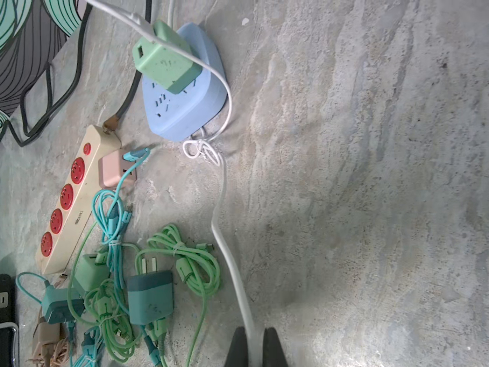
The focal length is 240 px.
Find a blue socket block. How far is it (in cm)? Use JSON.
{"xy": [177, 114], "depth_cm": 25.0}
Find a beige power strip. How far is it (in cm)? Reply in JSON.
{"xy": [72, 210], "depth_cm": 35.3}
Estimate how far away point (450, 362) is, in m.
0.153
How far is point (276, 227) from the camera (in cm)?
21.9
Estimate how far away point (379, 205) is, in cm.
18.1
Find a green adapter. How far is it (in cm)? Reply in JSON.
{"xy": [161, 64], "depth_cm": 21.6}
